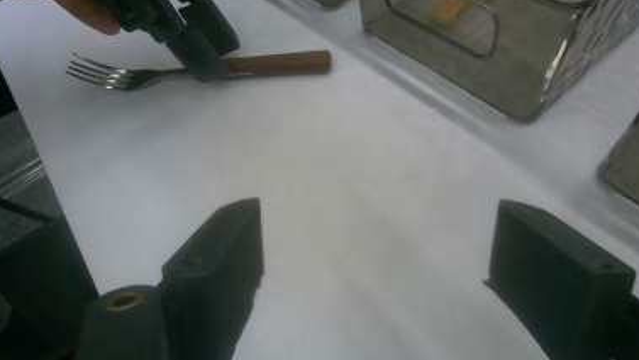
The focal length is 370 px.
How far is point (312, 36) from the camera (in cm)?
29.2
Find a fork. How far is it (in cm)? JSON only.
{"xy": [116, 78], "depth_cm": 29.4}
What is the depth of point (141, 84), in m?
0.29
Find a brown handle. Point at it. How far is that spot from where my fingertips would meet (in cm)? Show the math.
Where the fingertips would meet: pixel (372, 218), depth ≈ 11.2 cm
Brown handle: pixel (311, 61), depth ≈ 26.2 cm
Ahead = object depth - fingertip depth = 26.2 - 11.2 = 15.0 cm
Right of the fingertips ≈ -3.2 cm
Down from the fingertips ≈ -10.2 cm
Total distance = √(ahead² + right² + down²) = √(15.0² + (-3.2)² + (-10.2)²) = 18.4 cm
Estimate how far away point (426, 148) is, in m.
0.22
